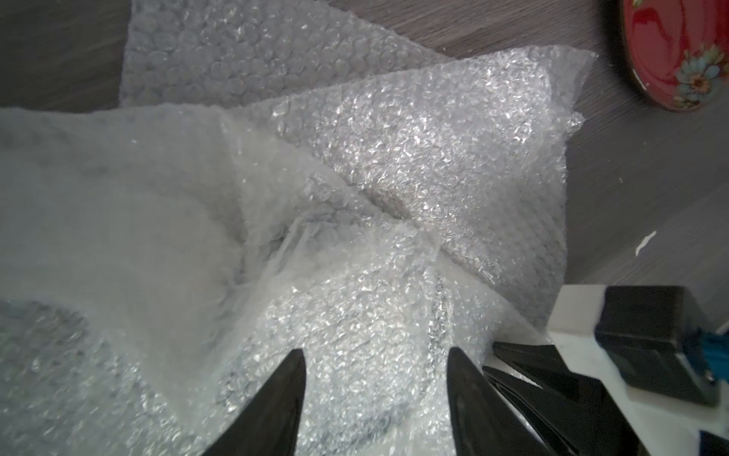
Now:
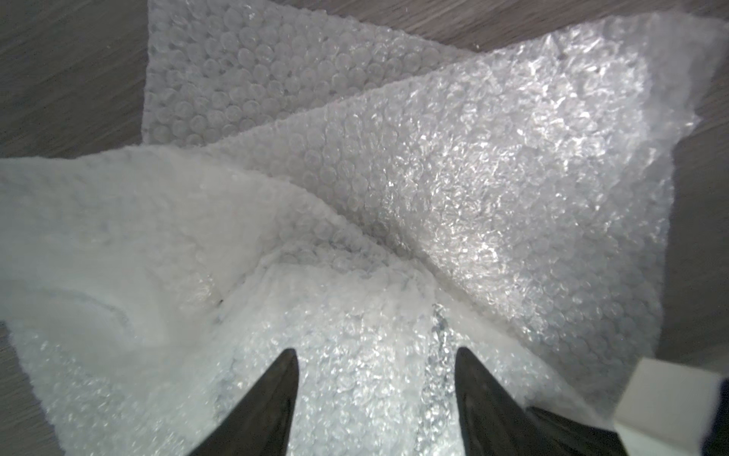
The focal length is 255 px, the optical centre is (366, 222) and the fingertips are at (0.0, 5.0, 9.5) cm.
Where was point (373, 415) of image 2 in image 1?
[387, 361]
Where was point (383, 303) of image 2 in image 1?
[396, 258]
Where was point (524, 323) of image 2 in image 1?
[489, 272]
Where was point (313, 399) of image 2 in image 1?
[332, 360]
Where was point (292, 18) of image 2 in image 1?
[294, 3]
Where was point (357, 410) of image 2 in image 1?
[373, 360]
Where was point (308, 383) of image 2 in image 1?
[329, 344]
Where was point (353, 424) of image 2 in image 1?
[369, 374]
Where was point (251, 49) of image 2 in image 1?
[254, 25]
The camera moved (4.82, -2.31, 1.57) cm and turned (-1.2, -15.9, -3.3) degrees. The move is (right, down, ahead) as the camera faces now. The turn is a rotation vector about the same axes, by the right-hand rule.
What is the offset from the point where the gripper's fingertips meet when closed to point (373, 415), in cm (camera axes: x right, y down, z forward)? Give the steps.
Same point in image 1: (387, 361)
Lens distortion: small
With the camera's turn undone = (387, 361) rotated by (1.2, 15.9, 3.3) degrees = (453, 365)
Disparity in x = 453 − 373 = 80 px
Pixels from centre = 453 − 366 = 87 px
Depth = (focal length × move right − pixels from centre × move ahead) / disparity = (255 × 4.82 − 87 × 1.57) / 80 = (1229.1 − 136.59) / 80 = 1092.51 / 80 = 13.7 cm
Right of the camera ≈ 0.3 cm
Down from the camera ≈ 9.7 cm
Offset = (right, down, depth) − fingertips = (0.3, 9.7, 13.7) − (0.0, 5.0, 9.5) = (0.3, 4.7, 4.2) cm
Between the fingers? no
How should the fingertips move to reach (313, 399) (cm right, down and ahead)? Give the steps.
Same point in image 1: (332, 360)
Lens distortion: small
With the camera's turn undone = (332, 360) rotated by (1.2, 15.9, 3.3) degrees = (395, 353)
Disparity in x = 395 − 313 = 82 px
Pixels from centre = 395 − 366 = 29 px
Depth = (focal length × move right − pixels from centre × move ahead) / disparity = (255 × 4.82 − 29 × 1.57) / 82 = (1229.1 − 45.53) / 82 = 1183.57 / 82 = 14.4 cm
Right of the camera ≈ -3.0 cm
Down from the camera ≈ 9.4 cm
Offset = (right, down, depth) − fingertips = (-3.0, 9.4, 14.4) − (0.0, 5.0, 9.5) = (-3.0, 4.4, 4.9) cm
Between the fingers? no
